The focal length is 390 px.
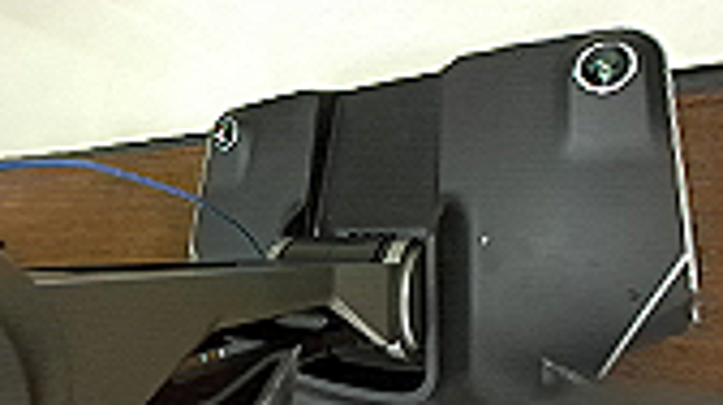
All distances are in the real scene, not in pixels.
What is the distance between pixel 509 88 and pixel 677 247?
22.7 centimetres

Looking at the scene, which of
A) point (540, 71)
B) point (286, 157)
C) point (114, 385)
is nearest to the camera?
point (114, 385)

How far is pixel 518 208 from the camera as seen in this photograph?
414 mm

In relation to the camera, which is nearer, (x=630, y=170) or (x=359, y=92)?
(x=630, y=170)

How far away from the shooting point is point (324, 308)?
323 millimetres

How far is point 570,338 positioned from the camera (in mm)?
371

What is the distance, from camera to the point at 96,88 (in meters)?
1.242

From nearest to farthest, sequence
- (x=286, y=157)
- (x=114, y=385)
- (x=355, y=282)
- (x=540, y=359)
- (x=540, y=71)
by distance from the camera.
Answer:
(x=114, y=385) → (x=355, y=282) → (x=540, y=359) → (x=540, y=71) → (x=286, y=157)

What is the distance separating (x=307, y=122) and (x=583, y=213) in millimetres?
380

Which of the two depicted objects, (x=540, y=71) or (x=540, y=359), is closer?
(x=540, y=359)

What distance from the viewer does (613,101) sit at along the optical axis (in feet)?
1.296

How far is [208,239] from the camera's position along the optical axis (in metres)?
0.633

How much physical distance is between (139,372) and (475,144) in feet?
1.275

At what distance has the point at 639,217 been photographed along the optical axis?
36.8 cm

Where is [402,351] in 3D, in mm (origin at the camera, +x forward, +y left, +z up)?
(375, -40, -144)

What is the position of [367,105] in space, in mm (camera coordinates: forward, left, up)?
(591, -11, 147)

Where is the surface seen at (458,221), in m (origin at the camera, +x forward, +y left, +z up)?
(0.433, -0.109, -0.022)

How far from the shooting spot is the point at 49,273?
0.553ft

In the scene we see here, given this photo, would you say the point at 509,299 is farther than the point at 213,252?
No

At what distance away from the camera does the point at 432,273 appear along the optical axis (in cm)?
39.7

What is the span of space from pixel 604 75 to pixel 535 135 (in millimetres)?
86

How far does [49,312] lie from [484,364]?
37.6 centimetres

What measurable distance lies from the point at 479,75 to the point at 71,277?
1.452 ft
